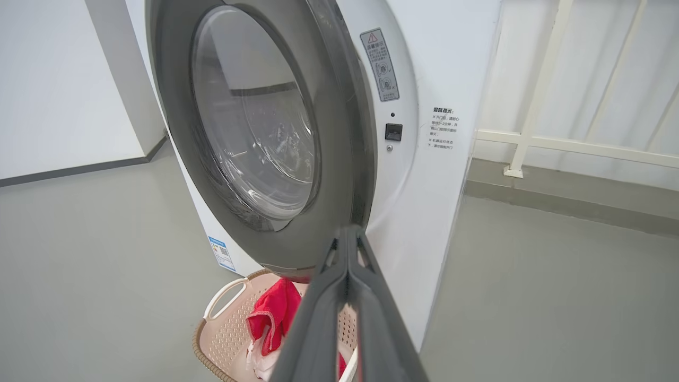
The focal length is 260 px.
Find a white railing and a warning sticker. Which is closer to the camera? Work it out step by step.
White railing: pixel (556, 144), depth ≈ 101.3 cm
Warning sticker: pixel (379, 65), depth ≈ 31.5 cm
Comparison: 31.5 < 101.3
Closer to the camera: warning sticker
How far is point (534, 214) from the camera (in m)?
1.01
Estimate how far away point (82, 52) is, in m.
1.32
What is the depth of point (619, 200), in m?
0.93
